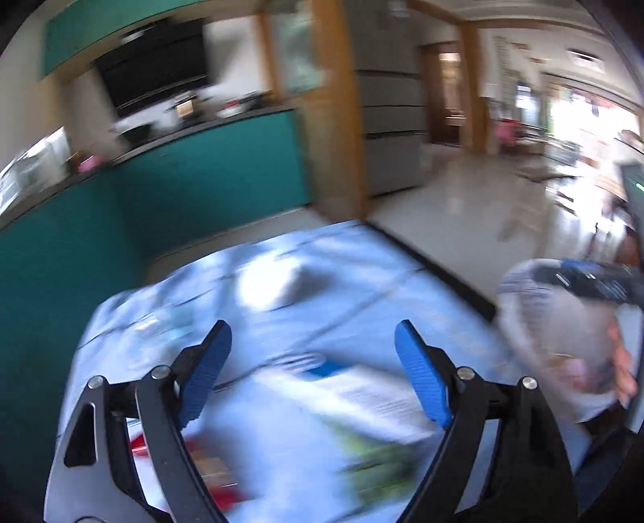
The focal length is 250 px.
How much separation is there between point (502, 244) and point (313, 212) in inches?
51.02

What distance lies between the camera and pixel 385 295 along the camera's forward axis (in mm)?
278

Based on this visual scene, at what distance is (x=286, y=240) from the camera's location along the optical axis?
0.408 m

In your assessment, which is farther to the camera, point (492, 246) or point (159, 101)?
point (159, 101)

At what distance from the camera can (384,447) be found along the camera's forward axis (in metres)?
0.136

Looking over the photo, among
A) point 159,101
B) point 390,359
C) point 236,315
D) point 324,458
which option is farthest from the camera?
point 159,101

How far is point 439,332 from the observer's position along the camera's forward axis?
219 millimetres

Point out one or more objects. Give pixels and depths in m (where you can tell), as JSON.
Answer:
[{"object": "blurred white package", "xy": [362, 398]}, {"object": "table", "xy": [362, 290], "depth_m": 0.293}]

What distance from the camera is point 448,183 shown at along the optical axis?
2021 millimetres

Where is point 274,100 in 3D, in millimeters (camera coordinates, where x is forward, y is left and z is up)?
(1680, 297, 1270)

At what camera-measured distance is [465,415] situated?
0.158 ft

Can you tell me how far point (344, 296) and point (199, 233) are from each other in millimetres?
1565

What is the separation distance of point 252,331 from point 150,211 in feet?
5.095

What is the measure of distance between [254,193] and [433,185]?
1.555m

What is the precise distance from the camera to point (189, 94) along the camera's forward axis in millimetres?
1303

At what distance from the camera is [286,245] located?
15.69 inches

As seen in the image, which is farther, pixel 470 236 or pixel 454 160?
pixel 454 160

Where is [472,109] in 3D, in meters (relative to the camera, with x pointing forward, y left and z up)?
(2.742, -2.520, 2.356)
